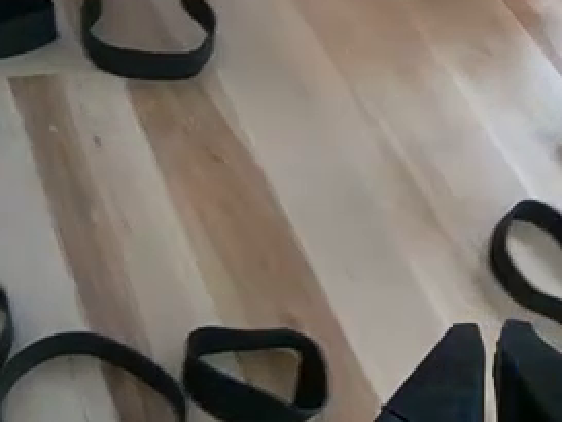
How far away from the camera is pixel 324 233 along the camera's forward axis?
0.296 m

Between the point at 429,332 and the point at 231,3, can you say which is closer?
the point at 429,332

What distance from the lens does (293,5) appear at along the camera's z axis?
391mm

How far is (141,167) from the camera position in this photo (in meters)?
0.299

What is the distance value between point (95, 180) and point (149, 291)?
0.180 ft

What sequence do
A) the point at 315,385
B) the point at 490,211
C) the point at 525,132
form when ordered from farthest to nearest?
the point at 525,132, the point at 490,211, the point at 315,385

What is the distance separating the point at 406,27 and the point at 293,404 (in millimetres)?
251

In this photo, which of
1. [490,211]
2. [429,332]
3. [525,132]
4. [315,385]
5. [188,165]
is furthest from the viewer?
[525,132]

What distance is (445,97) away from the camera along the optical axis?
14.66 inches

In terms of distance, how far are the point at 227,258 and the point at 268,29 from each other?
150mm

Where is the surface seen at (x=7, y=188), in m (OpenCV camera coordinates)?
(-0.100, -0.008, 0.280)

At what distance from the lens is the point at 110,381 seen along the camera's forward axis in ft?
0.788

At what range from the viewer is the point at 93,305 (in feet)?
0.841

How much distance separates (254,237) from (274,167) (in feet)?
0.135

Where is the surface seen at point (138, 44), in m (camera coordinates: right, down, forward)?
(-0.065, -0.079, 0.344)

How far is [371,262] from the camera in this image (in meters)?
0.292

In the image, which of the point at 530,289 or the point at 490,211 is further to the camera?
the point at 490,211

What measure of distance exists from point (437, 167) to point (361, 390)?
132mm

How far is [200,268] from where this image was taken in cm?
27.4

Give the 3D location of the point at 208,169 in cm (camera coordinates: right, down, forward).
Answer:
(-2.9, -1.8, 30.6)

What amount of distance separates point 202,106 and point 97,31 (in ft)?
0.202

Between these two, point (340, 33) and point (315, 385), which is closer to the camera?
point (315, 385)

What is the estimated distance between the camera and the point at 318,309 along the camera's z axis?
273 mm
